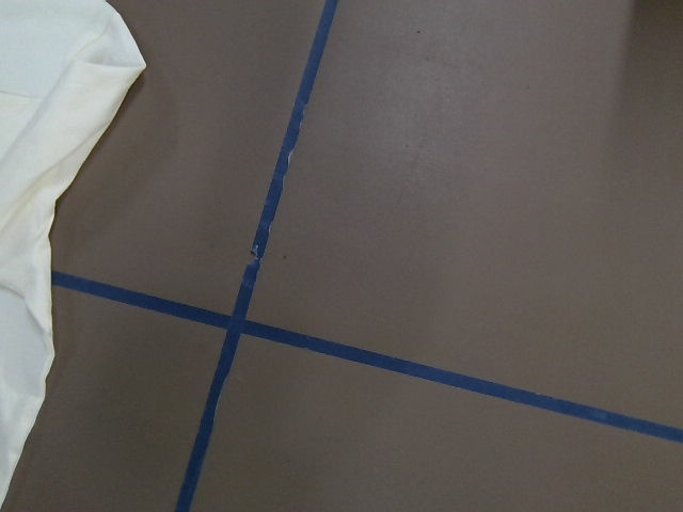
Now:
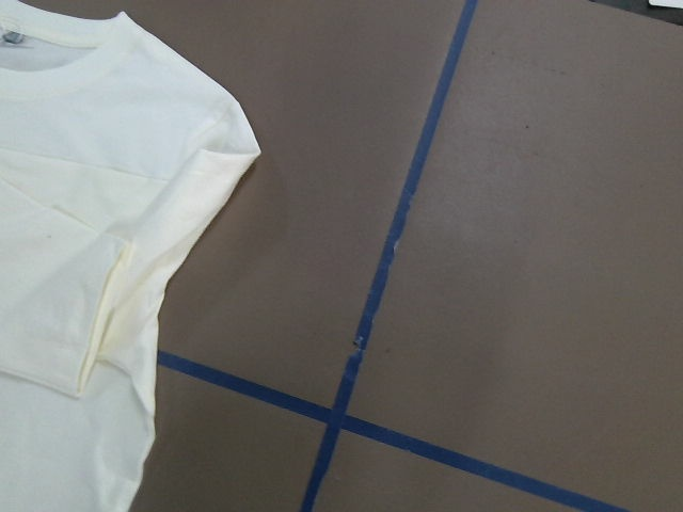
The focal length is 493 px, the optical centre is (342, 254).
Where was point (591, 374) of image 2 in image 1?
[478, 269]
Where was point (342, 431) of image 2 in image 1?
[242, 335]
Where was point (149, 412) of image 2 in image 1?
[46, 330]
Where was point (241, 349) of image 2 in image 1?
[138, 264]
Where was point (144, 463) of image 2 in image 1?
[46, 379]
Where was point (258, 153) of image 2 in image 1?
[144, 66]
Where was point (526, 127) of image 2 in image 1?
[417, 32]
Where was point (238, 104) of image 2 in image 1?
[119, 16]
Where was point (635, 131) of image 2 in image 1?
[523, 34]
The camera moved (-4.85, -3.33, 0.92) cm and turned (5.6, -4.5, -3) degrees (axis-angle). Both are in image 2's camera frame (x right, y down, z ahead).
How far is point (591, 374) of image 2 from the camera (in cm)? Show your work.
In image 1: (478, 269)
Lens distortion: small
Without the rotation = (478, 269) rotated by (-5.6, 4.5, 3) degrees = (520, 327)
Shift in x = 520 - 591 = -71 px
Pixels from centre = 520 - 342 = 178 px
Depth = (focal length * move right - pixels from centre * move ahead) / shift = (493 * (-4.85) - 178 * 0.92) / (-71) = (-2391.05 - 163.76) / (-71) = -2554.81 / (-71) = 36.0 cm
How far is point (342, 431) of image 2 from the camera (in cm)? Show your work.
In image 1: (242, 335)
Lens distortion: small
Without the rotation = (242, 335) rotated by (-5.6, 4.5, 3) degrees = (275, 380)
Shift in x = 275 - 342 = -67 px
Pixels from centre = 275 - 342 = -67 px
Depth = (focal length * move right - pixels from centre * move ahead) / shift = (493 * (-4.85) - (-67) * 0.92) / (-67) = (-2391.05 - (-61.64)) / (-67) = -2329.41 / (-67) = 34.8 cm
